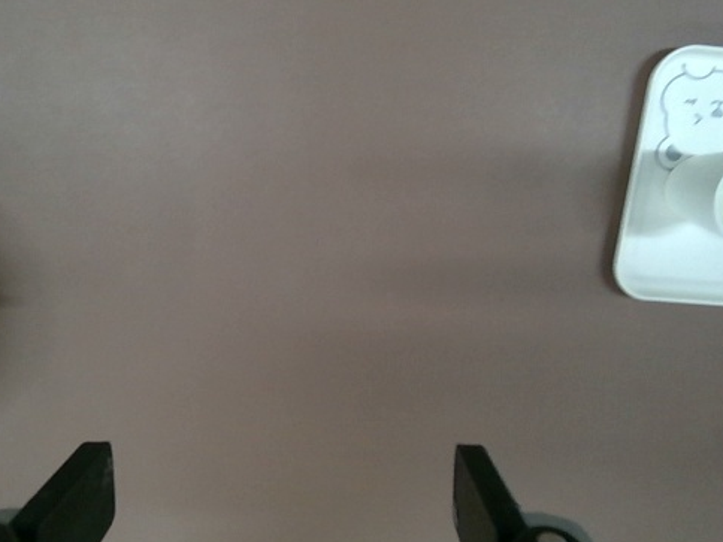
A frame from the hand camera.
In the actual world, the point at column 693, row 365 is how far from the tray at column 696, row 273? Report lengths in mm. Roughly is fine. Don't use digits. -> ninety-one millimetres
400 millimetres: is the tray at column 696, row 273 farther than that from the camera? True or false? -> true
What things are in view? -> A white tray with a white round object on it, a plain brownish-grey surface and two black gripper fingers are in view.
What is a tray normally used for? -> A tray is normally used for holding or carrying items such as food and drinks.
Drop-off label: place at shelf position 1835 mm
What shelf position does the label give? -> The label gives a shelf position of 1835 mm.
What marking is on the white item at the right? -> It has a line drawing of a cute cartoon character with a face.
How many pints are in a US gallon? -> There are eight US pints in a US gallon.
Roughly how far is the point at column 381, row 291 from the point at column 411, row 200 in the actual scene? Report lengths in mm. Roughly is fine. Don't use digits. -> eighty-seven millimetres
